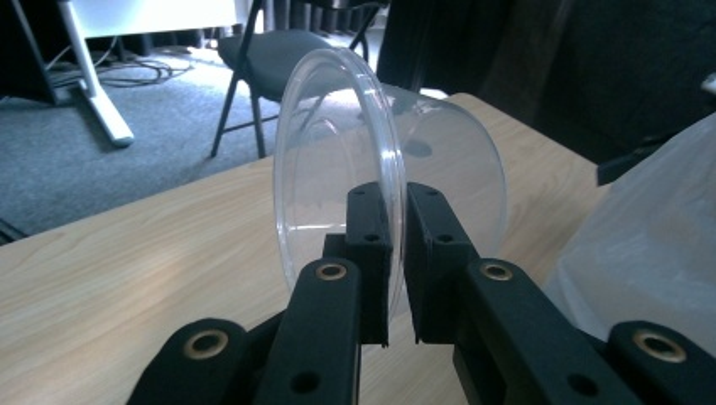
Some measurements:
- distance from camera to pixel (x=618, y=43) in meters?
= 1.160
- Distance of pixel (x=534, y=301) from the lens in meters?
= 0.063
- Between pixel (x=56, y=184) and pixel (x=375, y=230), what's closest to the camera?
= pixel (x=375, y=230)
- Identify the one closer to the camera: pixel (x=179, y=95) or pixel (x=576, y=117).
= pixel (x=576, y=117)
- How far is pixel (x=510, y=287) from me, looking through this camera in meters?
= 0.066
